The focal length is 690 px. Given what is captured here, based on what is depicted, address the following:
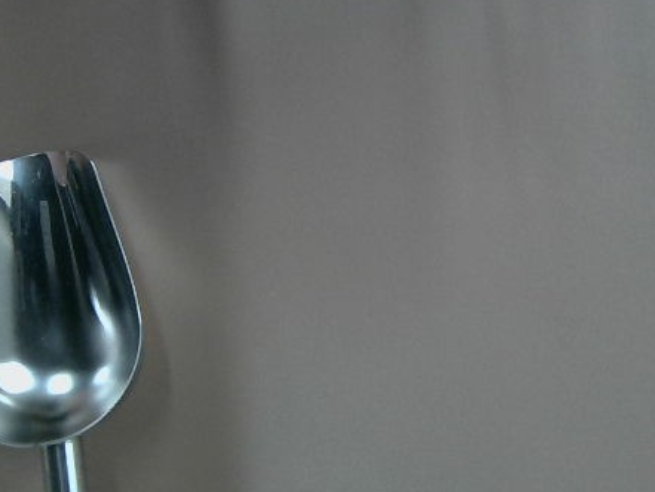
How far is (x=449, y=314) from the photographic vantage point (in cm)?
37.9

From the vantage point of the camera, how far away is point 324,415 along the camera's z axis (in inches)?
15.15

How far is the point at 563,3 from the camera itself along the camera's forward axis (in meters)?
0.367

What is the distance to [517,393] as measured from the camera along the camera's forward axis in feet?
1.246

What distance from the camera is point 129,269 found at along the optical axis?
0.360 m

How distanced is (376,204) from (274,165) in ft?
0.198

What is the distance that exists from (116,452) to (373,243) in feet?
0.592

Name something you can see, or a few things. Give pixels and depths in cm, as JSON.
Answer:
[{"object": "steel scoop", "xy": [40, 311], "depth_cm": 36.1}]

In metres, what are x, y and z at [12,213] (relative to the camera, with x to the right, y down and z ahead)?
(-0.162, -0.017, 0.367)

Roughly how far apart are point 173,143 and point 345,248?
11.1 cm

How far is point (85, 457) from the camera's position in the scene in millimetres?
390

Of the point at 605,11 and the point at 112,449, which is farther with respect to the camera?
the point at 112,449

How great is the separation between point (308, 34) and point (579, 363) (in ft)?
0.775

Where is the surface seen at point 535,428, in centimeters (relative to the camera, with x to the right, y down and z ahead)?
(11.5, 10.1, 38.0)

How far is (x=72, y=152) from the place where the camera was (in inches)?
14.74

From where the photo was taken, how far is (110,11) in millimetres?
377
